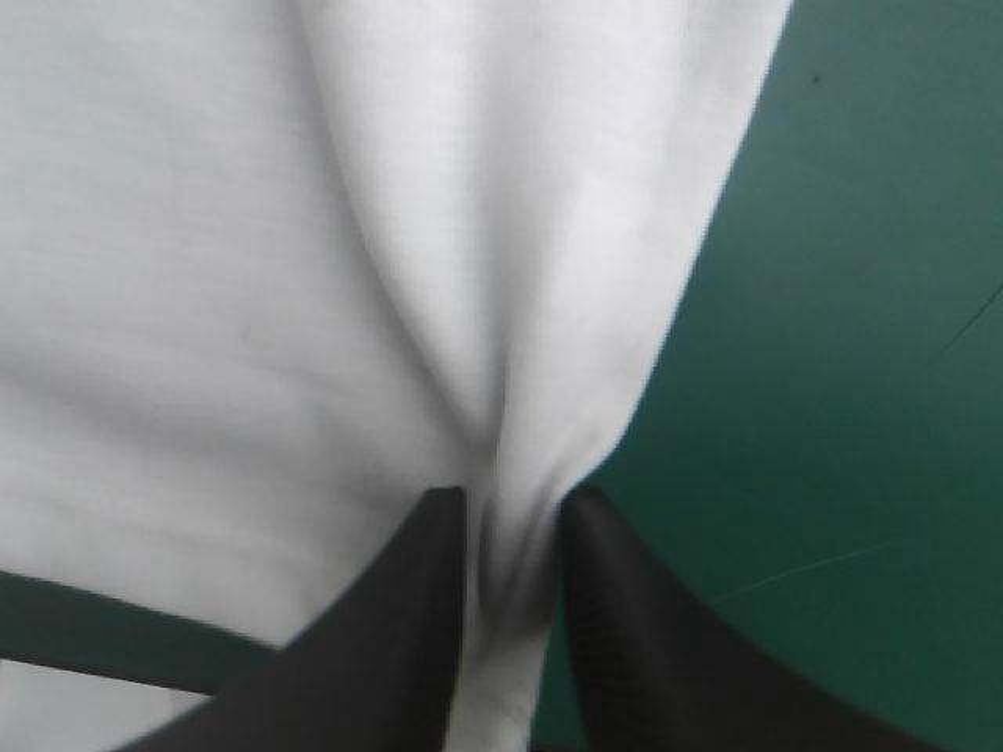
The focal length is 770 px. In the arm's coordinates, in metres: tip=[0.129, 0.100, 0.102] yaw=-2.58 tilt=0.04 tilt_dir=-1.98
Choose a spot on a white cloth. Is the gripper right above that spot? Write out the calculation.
White cloth: at (342, 257)
Where the gripper would land: (506, 517)
Error right in the image ≈ -0.028 m
Error up in the image ≈ 0.040 m
Image right, in the arm's axes = (cos(yaw), sin(yaw)) = (cos(-2.58), sin(-2.58)) = (-0.846, -0.533)
Image up, in the arm's axes = (-sin(yaw), cos(yaw)) = (0.533, -0.846)
Move = error right × image right + error up × image up = -0.028 × (-0.846, -0.533) + 0.040 × (0.533, -0.846) = (0.045, -0.019) m
New position = tip + move = (0.129, 0.100) + (0.045, -0.019) = (0.174, 0.081) m
Distance to move = √(0.045² + (-0.019)²) = 0.049 m
Lined up (within 0.02 m)? 0.049 ≥ 0.02, so no
